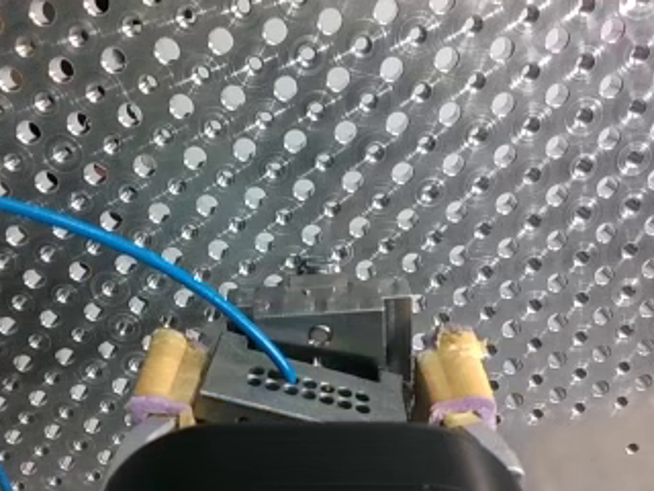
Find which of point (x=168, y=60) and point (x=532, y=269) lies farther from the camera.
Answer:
point (x=532, y=269)
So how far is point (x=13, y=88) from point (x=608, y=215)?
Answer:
approximately 23.8 cm
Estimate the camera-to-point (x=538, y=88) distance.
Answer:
approximately 23.7 cm
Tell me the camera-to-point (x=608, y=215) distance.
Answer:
approximately 25.8 cm
